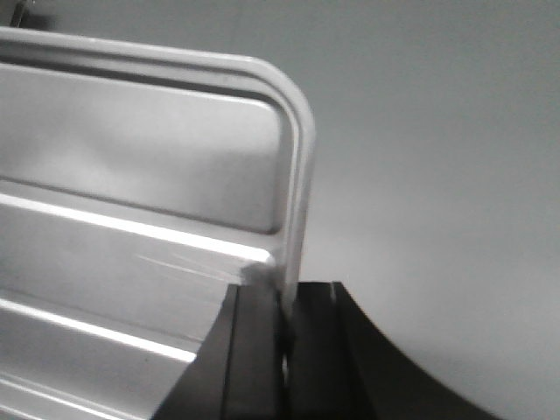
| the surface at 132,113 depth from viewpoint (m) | 0.132 |
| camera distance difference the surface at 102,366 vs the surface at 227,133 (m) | 0.038 |
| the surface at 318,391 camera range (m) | 0.078 |
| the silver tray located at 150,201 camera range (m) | 0.143 |
